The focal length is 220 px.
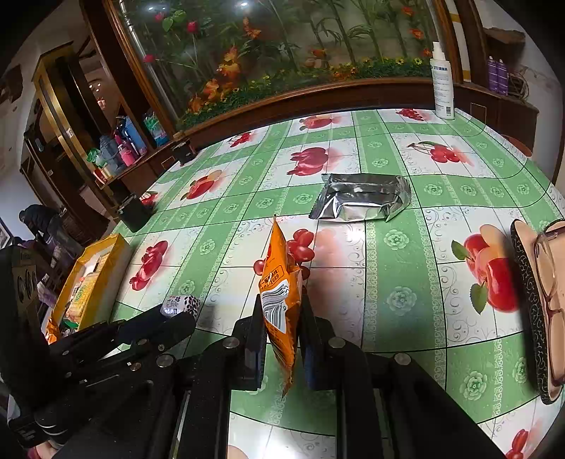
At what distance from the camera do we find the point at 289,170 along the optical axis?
1.029ft

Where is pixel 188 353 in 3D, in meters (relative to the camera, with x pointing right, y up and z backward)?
(-0.080, -0.097, -0.162)

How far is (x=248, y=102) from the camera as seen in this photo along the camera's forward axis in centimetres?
106.0

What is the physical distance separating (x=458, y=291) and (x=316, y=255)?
127 mm

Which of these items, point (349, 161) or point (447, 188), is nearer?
point (447, 188)

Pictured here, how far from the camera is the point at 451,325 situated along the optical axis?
10.8 cm

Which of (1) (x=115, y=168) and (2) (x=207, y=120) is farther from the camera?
(1) (x=115, y=168)

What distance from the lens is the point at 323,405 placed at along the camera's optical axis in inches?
4.22

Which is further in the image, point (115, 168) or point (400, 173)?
point (115, 168)

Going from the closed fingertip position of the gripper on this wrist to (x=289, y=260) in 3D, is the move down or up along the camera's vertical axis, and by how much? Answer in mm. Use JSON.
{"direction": "up", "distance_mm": 27}

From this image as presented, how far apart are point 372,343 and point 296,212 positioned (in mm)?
159

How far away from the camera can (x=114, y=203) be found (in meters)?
1.757

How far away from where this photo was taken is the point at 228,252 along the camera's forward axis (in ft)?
0.760

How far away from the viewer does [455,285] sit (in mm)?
124

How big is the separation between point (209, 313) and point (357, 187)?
0.184 meters

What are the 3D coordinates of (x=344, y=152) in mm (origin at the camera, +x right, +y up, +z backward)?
(100, 139, -302)

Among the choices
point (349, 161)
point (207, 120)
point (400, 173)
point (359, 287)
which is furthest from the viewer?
point (207, 120)

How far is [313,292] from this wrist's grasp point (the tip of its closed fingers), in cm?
4.6

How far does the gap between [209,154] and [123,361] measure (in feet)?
1.783

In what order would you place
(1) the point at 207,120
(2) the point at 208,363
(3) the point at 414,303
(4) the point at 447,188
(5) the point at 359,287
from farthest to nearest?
(1) the point at 207,120
(4) the point at 447,188
(5) the point at 359,287
(3) the point at 414,303
(2) the point at 208,363

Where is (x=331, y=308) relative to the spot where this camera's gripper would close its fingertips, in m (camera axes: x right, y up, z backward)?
(0.038, -0.012, -0.023)

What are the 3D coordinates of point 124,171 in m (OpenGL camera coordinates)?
(-1.208, 0.565, -1.307)

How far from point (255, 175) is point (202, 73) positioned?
1169 millimetres

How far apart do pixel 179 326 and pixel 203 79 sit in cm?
139.4

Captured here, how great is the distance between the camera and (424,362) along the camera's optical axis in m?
0.101

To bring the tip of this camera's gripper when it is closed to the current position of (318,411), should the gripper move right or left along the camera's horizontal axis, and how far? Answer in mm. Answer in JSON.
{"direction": "right", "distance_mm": 24}

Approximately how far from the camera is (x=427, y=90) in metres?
0.714
